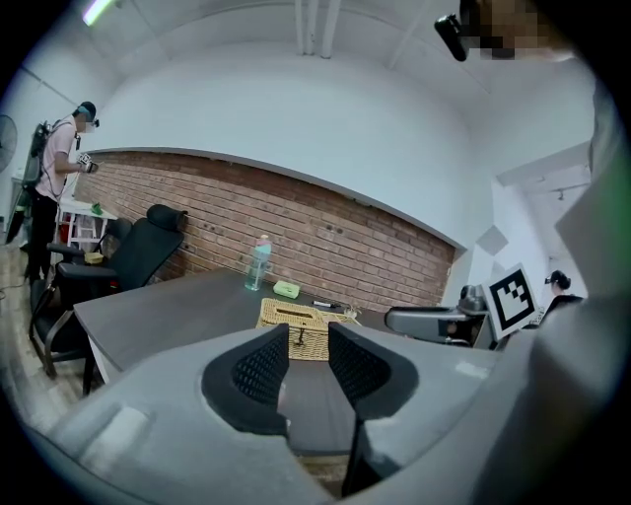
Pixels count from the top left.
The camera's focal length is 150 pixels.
The range from the camera to the spot at pixel x=338, y=320 is 18.4 in.
The depth of the spot at pixel x=209, y=335 is 11.5 in.
The spot at pixel x=349, y=205 sits 37.9 in from the camera.
Comparing the spot at pixel x=243, y=284 with the spot at pixel x=435, y=274, the object at greater depth is the spot at pixel x=435, y=274.
